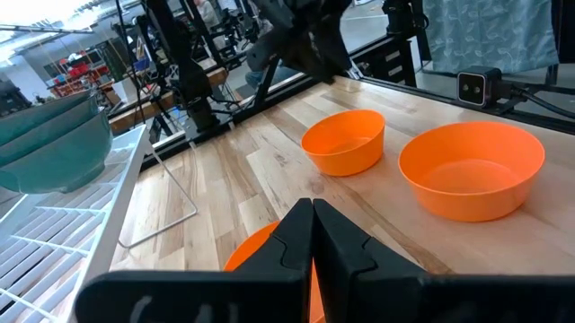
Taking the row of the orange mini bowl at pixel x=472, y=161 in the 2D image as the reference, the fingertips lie below it.
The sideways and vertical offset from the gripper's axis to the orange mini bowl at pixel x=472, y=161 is 0.195 meters right and 0.054 meters down.
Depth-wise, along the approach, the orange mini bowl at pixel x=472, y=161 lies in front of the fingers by 0.212 meters.
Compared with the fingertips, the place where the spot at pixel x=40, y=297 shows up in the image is lower.
